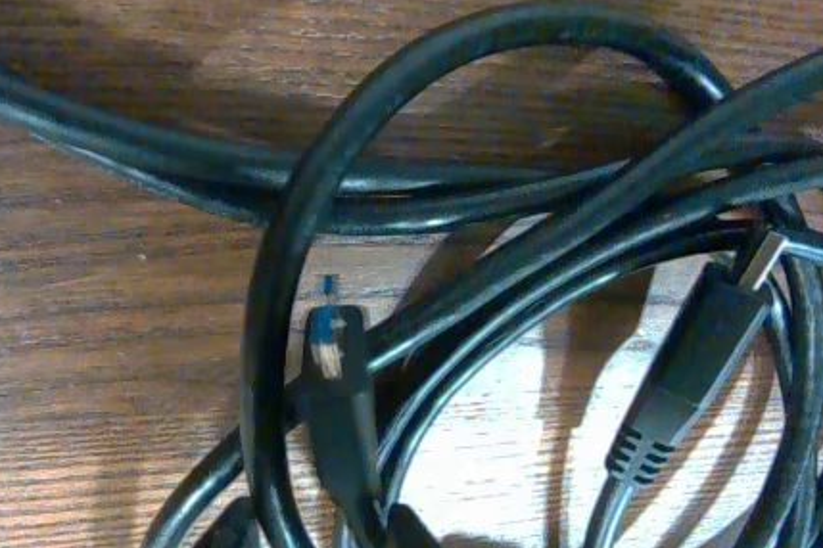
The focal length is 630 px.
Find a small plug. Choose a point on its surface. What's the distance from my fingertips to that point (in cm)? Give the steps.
Where the fingertips would meet: pixel (327, 533), depth: about 9.5 cm
Small plug: pixel (726, 305), depth: about 11.0 cm
Ahead = object depth - fingertip depth = 11.0 - 9.5 = 1.5 cm
Right of the fingertips: about 7.1 cm
Down from the fingertips: about -3.5 cm
Total distance = sqrt(ahead^2 + right^2 + down^2) = sqrt(1.5^2 + 7.1^2 + (-3.5)^2) = 8.1 cm
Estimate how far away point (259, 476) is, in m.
0.095
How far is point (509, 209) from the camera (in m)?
0.101
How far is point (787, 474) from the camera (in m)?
0.131
